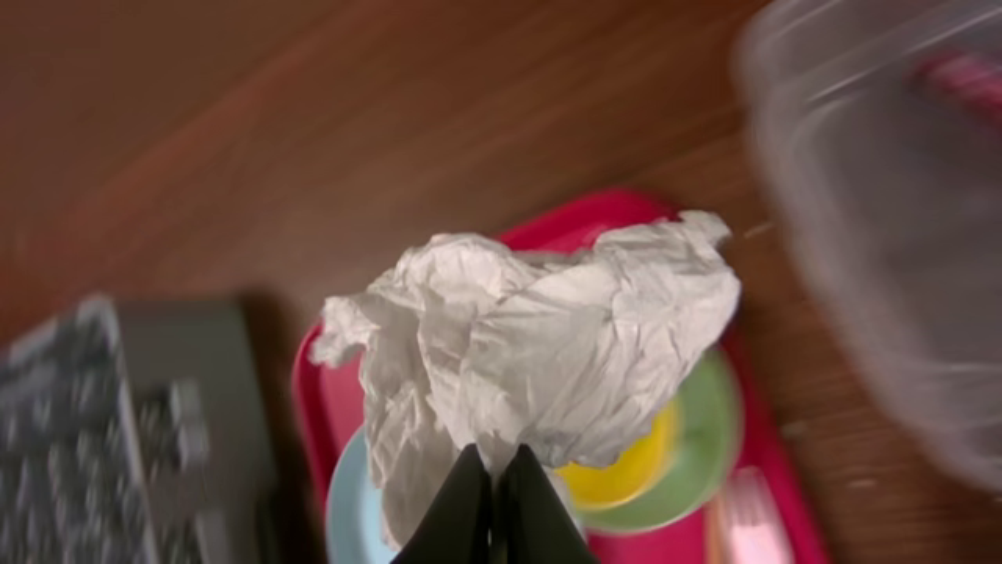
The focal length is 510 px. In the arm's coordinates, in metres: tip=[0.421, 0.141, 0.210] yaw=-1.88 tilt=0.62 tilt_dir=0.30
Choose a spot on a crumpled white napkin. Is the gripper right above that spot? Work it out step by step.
Crumpled white napkin: pixel (533, 339)
Spot straight below the gripper: (534, 439)
Gap right in the image ≈ -0.001 m
Gap up in the image ≈ 0.023 m
Image right, in the arm's axes = (cos(yaw), sin(yaw)) = (cos(-1.88), sin(-1.88)) = (-0.304, -0.953)
Image up, in the arm's axes = (-sin(yaw), cos(yaw)) = (0.953, -0.304)
Move = gap right · image right + gap up · image up = -0.001 · (-0.304, -0.953) + 0.023 · (0.953, -0.304) = (0.022, -0.006) m
Goal = tip + move = (0.421, 0.141) + (0.022, -0.006) = (0.443, 0.135) m
Length of the move = √(0.022² + (-0.006)²) = 0.023 m
Lined up (within 0.02 m)? 0.023 ≥ 0.02, so no
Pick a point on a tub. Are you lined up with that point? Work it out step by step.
Tub: pixel (955, 79)
Spot straight below the gripper: (534, 439)
Gap right in the image ≈ 0.150 m
Gap up in the image ≈ 0.142 m
Image right, in the arm's axes = (cos(yaw), sin(yaw)) = (cos(-1.88), sin(-1.88)) = (-0.304, -0.953)
Image up, in the arm's axes = (-sin(yaw), cos(yaw)) = (0.953, -0.304)
Move = gap right · image right + gap up · image up = 0.150 · (-0.304, -0.953) + 0.142 · (0.953, -0.304) = (0.090, -0.186) m
Goal = tip + move = (0.421, 0.141) + (0.090, -0.186) = (0.511, -0.045) m
Length of the move = √(0.090² + (-0.186)²) = 0.207 m
Lined up (within 0.02 m)? 0.207 ≥ 0.02, so no
